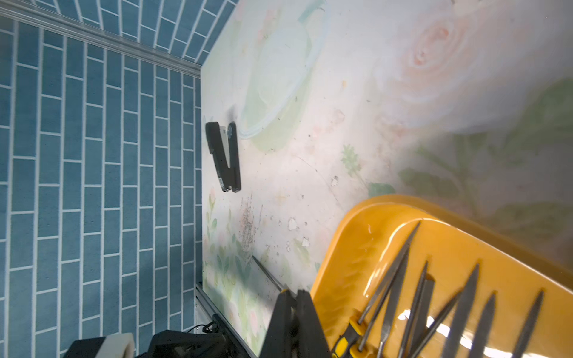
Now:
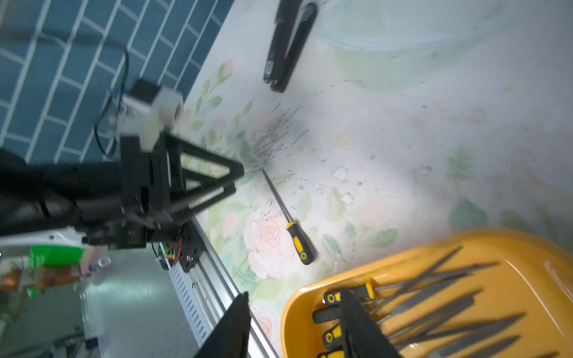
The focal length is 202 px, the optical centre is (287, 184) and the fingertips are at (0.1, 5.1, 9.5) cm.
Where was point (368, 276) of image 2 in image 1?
[349, 309]
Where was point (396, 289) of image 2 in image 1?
[371, 310]
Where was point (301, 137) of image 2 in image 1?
[261, 214]
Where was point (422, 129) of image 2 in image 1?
[316, 152]
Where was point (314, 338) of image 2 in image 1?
out of view
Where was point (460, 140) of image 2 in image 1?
[340, 142]
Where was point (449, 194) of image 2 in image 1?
[359, 188]
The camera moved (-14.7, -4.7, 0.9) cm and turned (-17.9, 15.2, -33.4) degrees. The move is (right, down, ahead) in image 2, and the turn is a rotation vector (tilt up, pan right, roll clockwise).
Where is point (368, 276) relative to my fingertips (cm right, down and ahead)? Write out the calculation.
Match in image 1: (349, 309)
Lens distortion: small
With the camera's turn undone = (349, 309) rotated by (17.9, -15.2, 33.4) degrees = (241, 233)
Disparity in x = 241 - 368 = -127 px
Pixels from centre = 241 - 287 = -46 px
Depth = (focal length × move right - pixels from centre × move ahead) / disparity = (202 × (-14.7) - (-46) × 0.9) / (-127) = (-2969.4 - (-41.4)) / (-127) = -2928 / (-127) = 23.1 cm
Right of the camera ≈ 9.2 cm
Down from the camera ≈ 9.8 cm
From the fingertips = (right, down, depth) - fingertips = (9.2, 9.8, 23.1) - (0.1, 5.1, 9.5) = (9.1, 4.7, 13.6) cm
Between the fingers? no
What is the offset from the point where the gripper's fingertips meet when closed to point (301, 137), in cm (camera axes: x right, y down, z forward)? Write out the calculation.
Match in image 1: (261, 214)
Lens distortion: small
With the camera's turn undone = (261, 214) rotated by (17.9, -15.2, 33.4) degrees = (210, 116)
Disparity in x = 210 - 301 = -91 px
Pixels from centre = 210 - 287 = -77 px
Depth = (focal length × move right - pixels from centre × move ahead) / disparity = (202 × (-14.7) - (-77) × 0.9) / (-91) = (-2969.4 - (-69.3)) / (-91) = -2900.1 / (-91) = 31.9 cm
Right of the camera ≈ 2.1 cm
Down from the camera ≈ -6.9 cm
From the fingertips = (right, down, depth) - fingertips = (2.1, -6.9, 31.9) - (0.1, 5.1, 9.5) = (2.0, -12.0, 22.4) cm
Between the fingers? no
